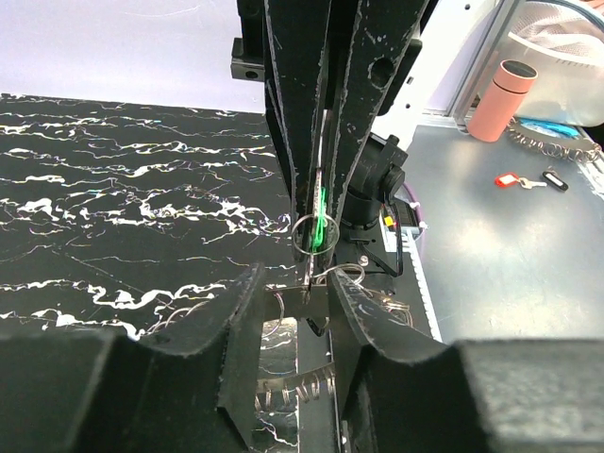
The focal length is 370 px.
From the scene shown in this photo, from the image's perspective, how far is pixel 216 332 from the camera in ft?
0.251

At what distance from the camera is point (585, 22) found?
2.124 feet

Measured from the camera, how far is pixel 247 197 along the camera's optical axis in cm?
54.6

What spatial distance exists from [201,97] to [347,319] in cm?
68.5

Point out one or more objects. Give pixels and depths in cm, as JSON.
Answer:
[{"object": "pink cylinder", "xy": [500, 99], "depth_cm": 65.1}]

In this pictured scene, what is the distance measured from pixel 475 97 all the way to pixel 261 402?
0.690 metres

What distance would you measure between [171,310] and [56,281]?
0.141 meters

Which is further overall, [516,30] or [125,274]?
[516,30]

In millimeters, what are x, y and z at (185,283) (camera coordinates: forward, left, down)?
(442, 142, 65)

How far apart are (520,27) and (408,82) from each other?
443 mm

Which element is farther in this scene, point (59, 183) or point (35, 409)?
point (59, 183)

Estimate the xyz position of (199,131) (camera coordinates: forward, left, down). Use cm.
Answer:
(63.2, 17.9, -16.9)

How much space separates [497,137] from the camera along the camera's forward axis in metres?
0.712

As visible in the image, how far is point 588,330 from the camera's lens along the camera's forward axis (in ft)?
1.528

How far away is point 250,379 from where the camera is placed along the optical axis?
0.114 metres

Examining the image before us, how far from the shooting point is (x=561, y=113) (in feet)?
2.512

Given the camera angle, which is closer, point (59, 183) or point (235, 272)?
point (235, 272)

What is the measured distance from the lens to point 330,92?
12.9cm
